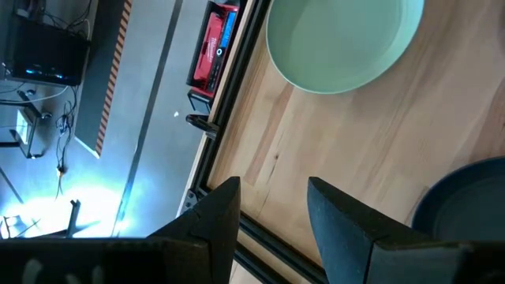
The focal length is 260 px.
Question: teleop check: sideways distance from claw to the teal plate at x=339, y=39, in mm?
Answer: Right: 109 mm

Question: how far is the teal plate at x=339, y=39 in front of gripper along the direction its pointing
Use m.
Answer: 0.290 m

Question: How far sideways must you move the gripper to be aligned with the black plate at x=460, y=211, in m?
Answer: Right: 0.218 m

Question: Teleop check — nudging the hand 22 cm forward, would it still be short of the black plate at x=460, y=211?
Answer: No

